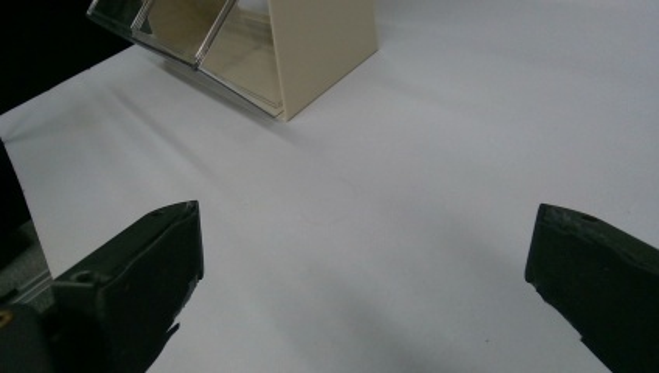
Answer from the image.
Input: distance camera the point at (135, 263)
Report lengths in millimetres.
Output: I'd estimate 55 millimetres.
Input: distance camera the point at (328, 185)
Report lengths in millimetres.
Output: I'd estimate 233 millimetres.
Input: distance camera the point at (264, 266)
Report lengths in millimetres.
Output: I'd estimate 204 millimetres.
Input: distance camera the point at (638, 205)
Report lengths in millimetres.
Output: I'd estimate 173 millimetres.
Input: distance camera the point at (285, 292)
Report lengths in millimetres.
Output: I'd estimate 190 millimetres.
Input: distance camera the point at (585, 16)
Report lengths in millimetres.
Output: I'd estimate 286 millimetres.
